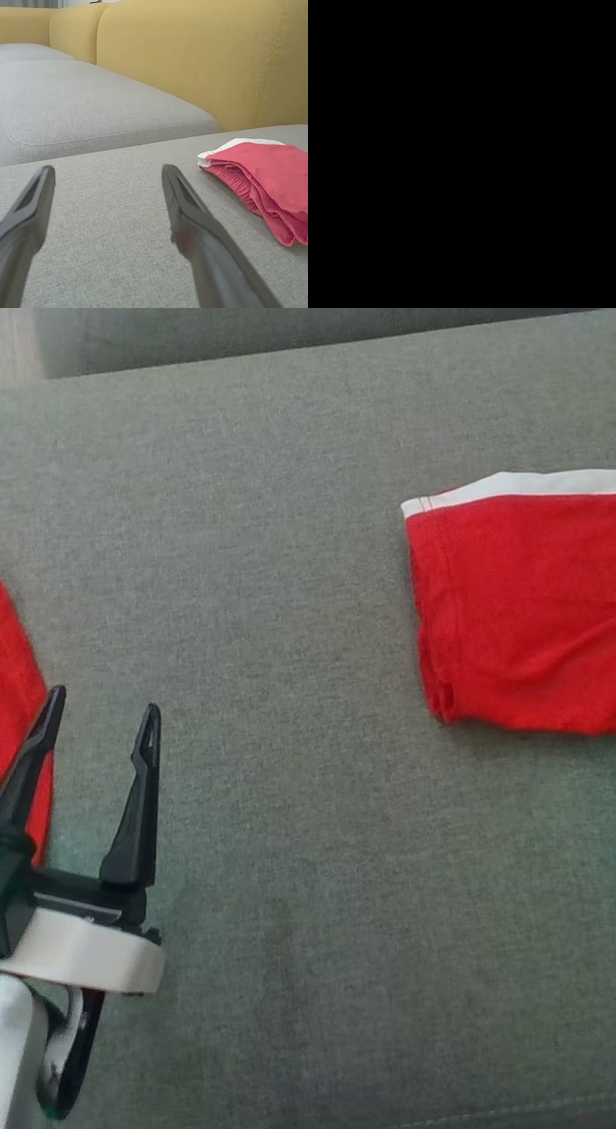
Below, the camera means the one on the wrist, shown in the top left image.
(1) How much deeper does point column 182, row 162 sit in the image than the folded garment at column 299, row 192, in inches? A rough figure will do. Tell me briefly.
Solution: That's about 4 inches.
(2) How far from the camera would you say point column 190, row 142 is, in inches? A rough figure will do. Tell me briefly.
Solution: About 18 inches.
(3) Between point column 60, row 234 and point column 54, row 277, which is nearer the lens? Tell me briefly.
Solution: Should be point column 54, row 277.
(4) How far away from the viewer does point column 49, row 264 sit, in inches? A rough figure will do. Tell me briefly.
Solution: Looks like 8 inches.
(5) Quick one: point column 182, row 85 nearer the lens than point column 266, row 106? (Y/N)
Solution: N
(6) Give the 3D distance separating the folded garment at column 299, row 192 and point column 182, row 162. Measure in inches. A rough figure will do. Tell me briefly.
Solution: Around 6 inches, point to point.
